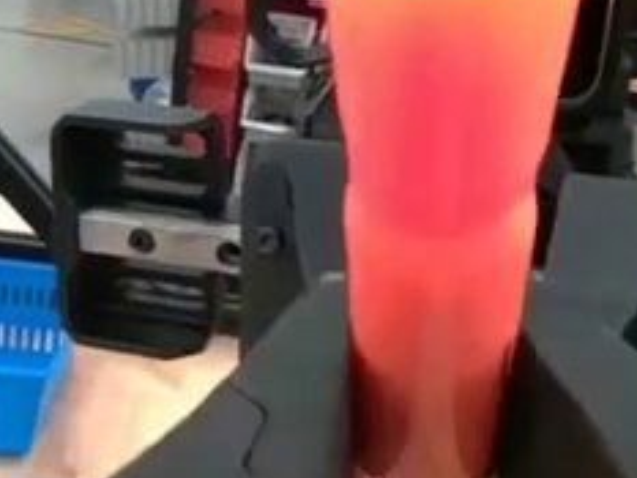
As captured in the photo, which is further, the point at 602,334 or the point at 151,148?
the point at 151,148

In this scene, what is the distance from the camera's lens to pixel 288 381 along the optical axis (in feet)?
0.249

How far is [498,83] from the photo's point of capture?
6.6cm

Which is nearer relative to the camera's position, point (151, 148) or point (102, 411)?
point (151, 148)

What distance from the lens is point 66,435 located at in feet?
1.529

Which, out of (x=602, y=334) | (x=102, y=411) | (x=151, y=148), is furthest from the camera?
(x=102, y=411)

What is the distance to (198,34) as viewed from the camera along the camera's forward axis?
100.11 inches

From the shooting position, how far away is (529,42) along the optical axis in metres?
0.064

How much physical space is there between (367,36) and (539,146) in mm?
18

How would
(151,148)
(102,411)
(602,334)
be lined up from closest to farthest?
(602,334)
(151,148)
(102,411)

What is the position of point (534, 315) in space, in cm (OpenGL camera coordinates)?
(2.2, -0.8, -9.1)

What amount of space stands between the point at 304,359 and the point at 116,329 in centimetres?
13.7

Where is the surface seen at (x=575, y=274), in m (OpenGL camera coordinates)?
(0.043, -0.006, -0.149)

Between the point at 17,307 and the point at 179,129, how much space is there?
35.9 centimetres

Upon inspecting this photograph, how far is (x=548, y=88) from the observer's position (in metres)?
0.069

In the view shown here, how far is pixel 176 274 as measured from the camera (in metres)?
0.207

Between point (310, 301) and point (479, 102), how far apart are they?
36 mm

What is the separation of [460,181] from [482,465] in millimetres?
36

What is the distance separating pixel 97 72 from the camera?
386.1 cm

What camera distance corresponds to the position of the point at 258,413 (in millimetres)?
70

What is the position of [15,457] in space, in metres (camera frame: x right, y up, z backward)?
(-0.150, -0.106, -0.446)

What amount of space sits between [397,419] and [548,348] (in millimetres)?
16
